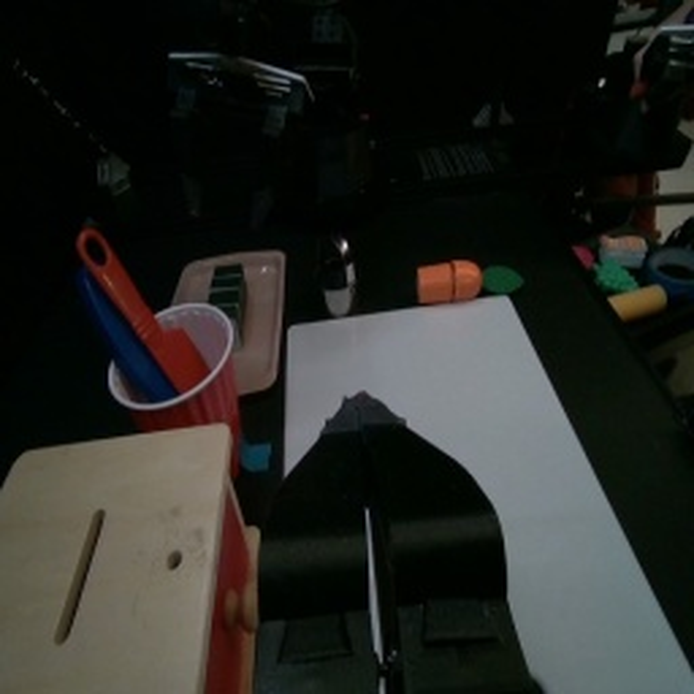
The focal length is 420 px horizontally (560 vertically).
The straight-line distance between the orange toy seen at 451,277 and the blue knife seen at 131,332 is 33.6 centimetres.
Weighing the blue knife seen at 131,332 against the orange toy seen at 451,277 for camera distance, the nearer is the blue knife.
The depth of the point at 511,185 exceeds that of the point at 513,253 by 11.4 centimetres.
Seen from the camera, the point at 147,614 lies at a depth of 21.2 centimetres.
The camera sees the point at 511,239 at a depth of 57.8 centimetres.
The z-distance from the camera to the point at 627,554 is 30.9 centimetres.
